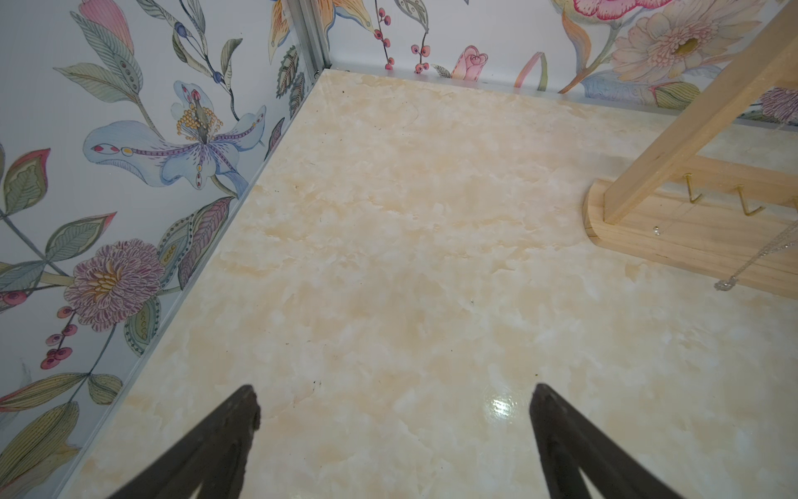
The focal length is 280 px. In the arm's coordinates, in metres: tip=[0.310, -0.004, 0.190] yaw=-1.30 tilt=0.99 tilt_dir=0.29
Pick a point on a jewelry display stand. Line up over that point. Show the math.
Jewelry display stand: pixel (694, 234)
Spot straight below the gripper: (402, 410)
Offset right in the picture ≈ 0.323 m
Offset up in the picture ≈ 0.155 m
Picture right, in the arm's axes = (cos(yaw), sin(yaw)) = (cos(-1.30), sin(-1.30)) = (0.267, -0.964)
Picture up, in the arm's axes = (-sin(yaw), cos(yaw)) = (0.964, 0.267)
Move = offset right × picture right + offset up × picture up = 0.323 × (0.267, -0.964) + 0.155 × (0.964, 0.267) = (0.236, -0.270) m
Target = tip + move = (0.310, -0.004) + (0.236, -0.270) = (0.546, -0.274) m
Distance to move = √(0.236² + (-0.270)²) = 0.359 m
Lined up before the move (within 0.02 m)? 0.359 ≥ 0.02, so no
